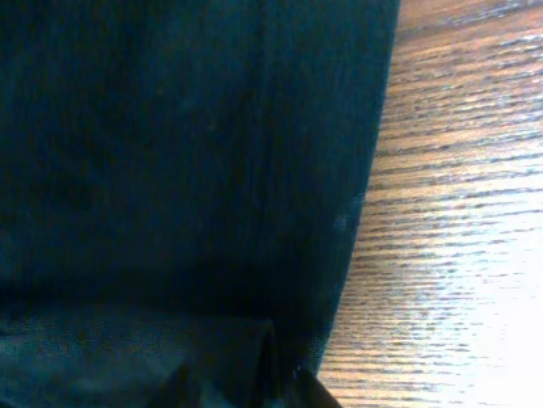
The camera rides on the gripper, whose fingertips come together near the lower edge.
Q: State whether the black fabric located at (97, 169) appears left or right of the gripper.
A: left
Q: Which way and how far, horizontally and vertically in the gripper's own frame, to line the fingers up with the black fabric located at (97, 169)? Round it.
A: left 3 centimeters, up 4 centimeters
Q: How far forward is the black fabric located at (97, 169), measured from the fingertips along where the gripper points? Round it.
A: about 2 centimeters
